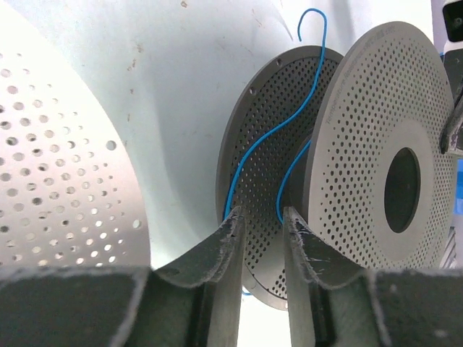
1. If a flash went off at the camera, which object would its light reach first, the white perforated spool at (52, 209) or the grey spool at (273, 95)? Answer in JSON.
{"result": "the white perforated spool"}
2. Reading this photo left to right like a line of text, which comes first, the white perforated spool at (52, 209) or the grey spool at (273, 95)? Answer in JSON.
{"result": "the white perforated spool"}
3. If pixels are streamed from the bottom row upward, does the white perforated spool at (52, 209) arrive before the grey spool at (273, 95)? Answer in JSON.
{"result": "yes"}
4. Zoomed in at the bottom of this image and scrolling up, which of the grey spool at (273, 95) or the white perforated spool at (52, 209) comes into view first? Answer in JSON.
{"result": "the white perforated spool"}
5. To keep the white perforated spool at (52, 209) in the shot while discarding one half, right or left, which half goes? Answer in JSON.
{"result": "right"}
